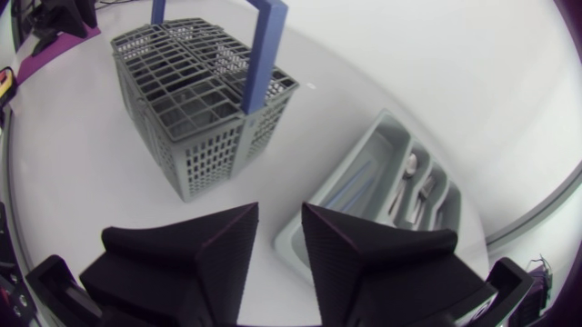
**How far does the camera sit from the spot at pixel x=354, y=49?**
about 58.7 cm

**Depth of the spot at pixel x=277, y=311 from the viewer?**
about 17.8 cm

**How far is the spot at pixel x=371, y=184 from where the picture was taken?**
about 32.9 cm

